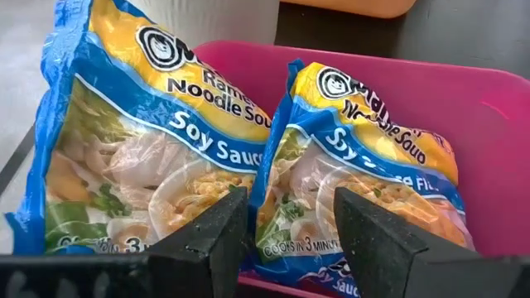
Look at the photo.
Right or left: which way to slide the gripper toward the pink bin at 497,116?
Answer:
Right.
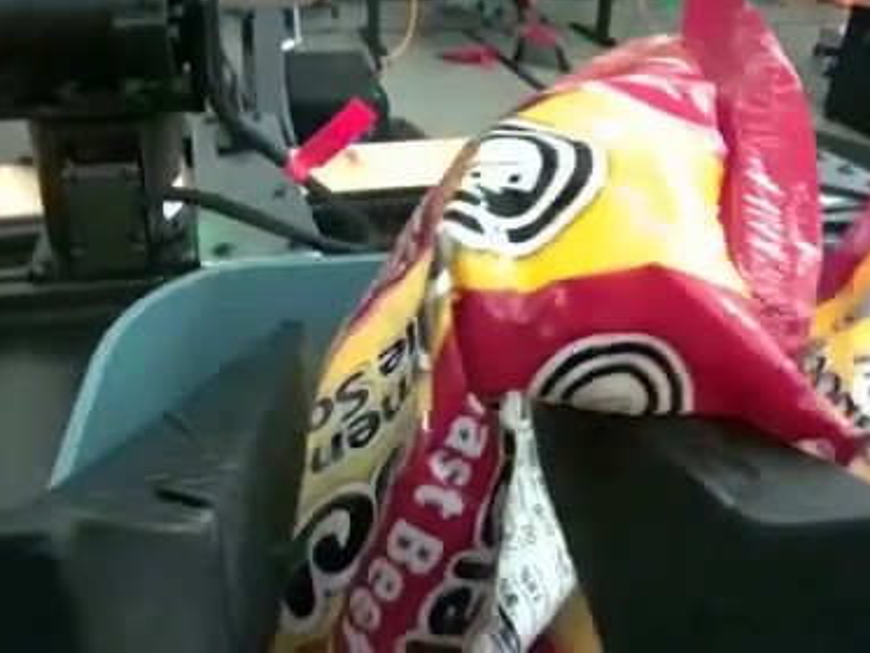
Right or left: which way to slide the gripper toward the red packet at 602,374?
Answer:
Right.
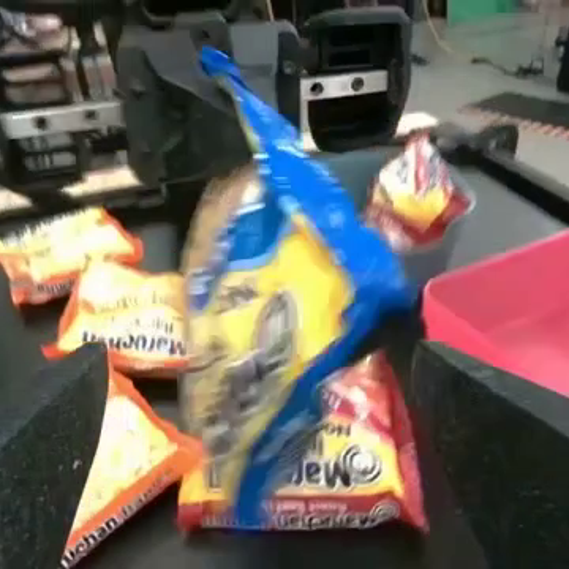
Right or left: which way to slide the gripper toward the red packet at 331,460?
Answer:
Right.
